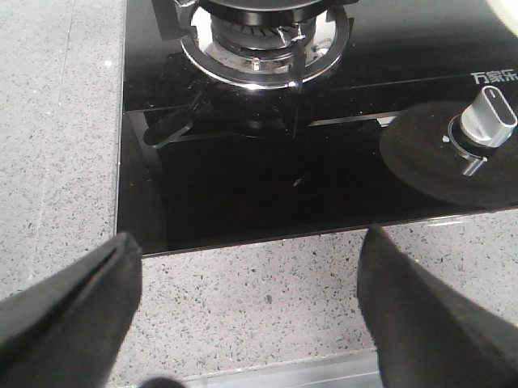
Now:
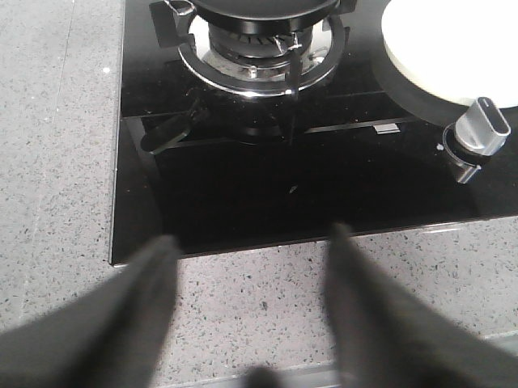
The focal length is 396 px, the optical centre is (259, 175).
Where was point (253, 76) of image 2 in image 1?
[256, 68]
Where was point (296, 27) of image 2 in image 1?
[300, 18]
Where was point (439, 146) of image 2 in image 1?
[444, 138]
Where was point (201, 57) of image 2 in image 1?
[204, 50]
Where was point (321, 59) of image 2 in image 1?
[325, 50]
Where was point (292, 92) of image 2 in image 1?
[296, 84]
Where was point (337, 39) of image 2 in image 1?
[341, 30]
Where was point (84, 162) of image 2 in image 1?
[87, 156]
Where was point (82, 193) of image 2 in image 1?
[86, 187]
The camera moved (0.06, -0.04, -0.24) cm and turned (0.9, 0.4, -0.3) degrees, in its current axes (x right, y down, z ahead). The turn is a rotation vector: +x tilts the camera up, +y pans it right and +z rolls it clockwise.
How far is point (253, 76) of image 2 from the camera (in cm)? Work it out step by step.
In image 1: (256, 68)
Lens distortion: small
With the camera's turn undone = (256, 68) rotated by (-0.9, -0.4, 0.3) degrees = (254, 75)
Shift in x = 254 - 253 = 1 px, too small to triangulate
Estimated depth ≈ 38.7 cm
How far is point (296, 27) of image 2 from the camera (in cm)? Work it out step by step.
In image 1: (300, 18)
Lens distortion: small
With the camera's turn undone = (300, 18) rotated by (-0.9, -0.4, 0.3) degrees = (298, 25)
Shift in x = 298 - 296 = 2 px, too small to triangulate
Estimated depth ≈ 34.3 cm
